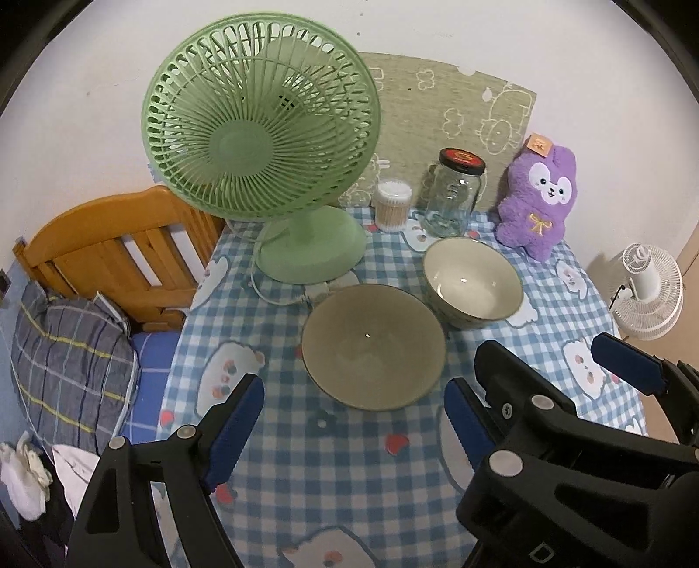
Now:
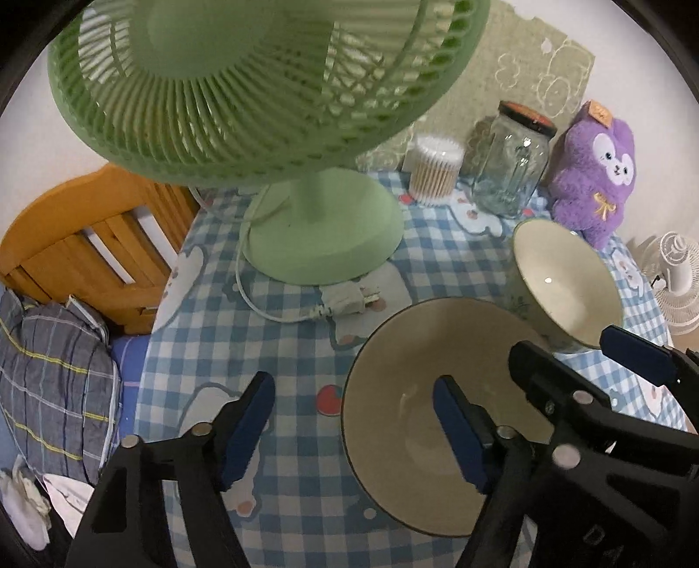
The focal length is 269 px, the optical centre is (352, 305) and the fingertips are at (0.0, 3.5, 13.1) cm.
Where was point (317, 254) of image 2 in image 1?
[304, 265]
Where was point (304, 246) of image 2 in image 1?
[295, 259]
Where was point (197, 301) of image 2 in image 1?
[223, 291]
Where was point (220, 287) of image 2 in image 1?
[239, 283]
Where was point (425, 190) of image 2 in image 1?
[384, 221]
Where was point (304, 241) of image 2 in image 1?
[296, 256]
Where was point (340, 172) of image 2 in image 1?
[323, 210]
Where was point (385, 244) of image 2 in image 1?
[350, 259]
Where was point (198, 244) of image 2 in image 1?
[224, 255]
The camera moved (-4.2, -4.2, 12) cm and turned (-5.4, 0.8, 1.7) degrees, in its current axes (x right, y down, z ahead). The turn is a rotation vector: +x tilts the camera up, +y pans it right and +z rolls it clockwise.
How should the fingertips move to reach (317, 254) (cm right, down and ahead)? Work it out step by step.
Match in image 1: (304, 265)
Lens distortion: too large to triangulate
Estimated depth ~ 22.8 cm
Right of the camera = (x - centre x) * depth / focal length = (317 - 352) * 22.8 / 269 = -3.0 cm
Down from the camera = (y - centre y) * depth / focal length = (254 - 305) * 22.8 / 269 = -4.3 cm
From the fingertips = (right, down, depth) - fingertips = (-3.0, -4.3, 22.8) - (0.0, 3.5, 13.1) = (-3.0, -7.8, 9.7) cm
Between the fingers? no
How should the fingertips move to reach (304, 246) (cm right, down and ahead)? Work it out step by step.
Match in image 1: (295, 259)
Lens distortion: small
Corrected for the turn = (295, 259) rotated by (5.4, -0.8, -1.7) degrees = (288, 234)
Shift in x = 288 - 304 = -16 px
Pixels from centre = 288 - 352 = -64 px
Depth = (focal length * move right - pixels from centre * move ahead) / shift = (269 * (-4.2) - (-64) * 12) / (-16) = (-1129.8 - (-768)) / (-16) = -361.8 / (-16) = 22.6 cm
Right of the camera ~ -4.2 cm
Down from the camera ~ -5.1 cm
From the fingertips = (right, down, depth) - fingertips = (-4.2, -5.1, 22.6) - (0.0, 3.5, 13.1) = (-4.2, -8.6, 9.5) cm
Between the fingers? no
